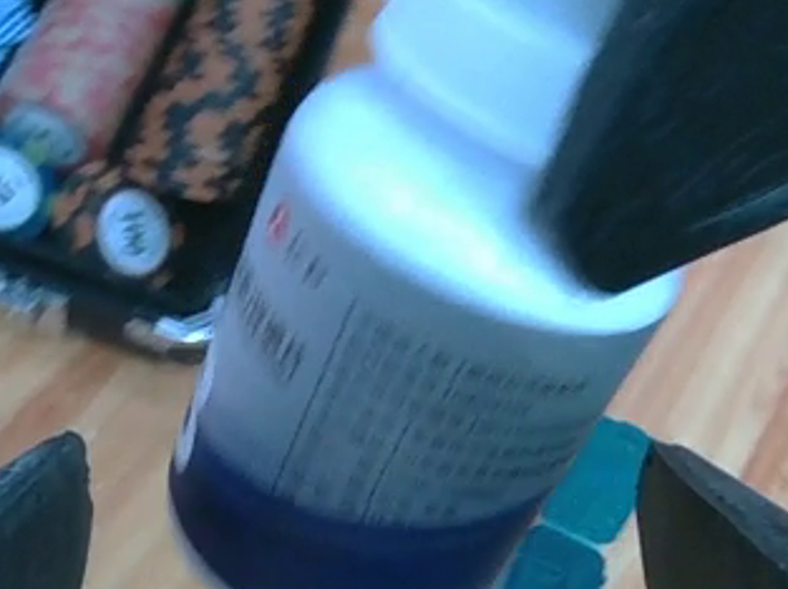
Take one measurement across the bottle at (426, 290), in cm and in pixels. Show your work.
Real size ≈ 4.6 cm
Edge pixels: (265, 187), (607, 405)
Apparent size = √((607 − 265)² + (405 − 187)²) = 406 px
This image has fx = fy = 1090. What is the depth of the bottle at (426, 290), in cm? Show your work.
Distance from the camera = focal length × real size / apparent size = 1090 × 4.6 / 406 = 12.3 cm
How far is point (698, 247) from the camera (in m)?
0.106
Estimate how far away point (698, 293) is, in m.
0.420
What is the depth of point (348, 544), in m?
0.133
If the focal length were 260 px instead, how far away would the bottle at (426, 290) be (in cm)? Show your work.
Distance from the camera = focal length × real size / apparent size = 260 × 4.6 / 406 = 2.9 cm
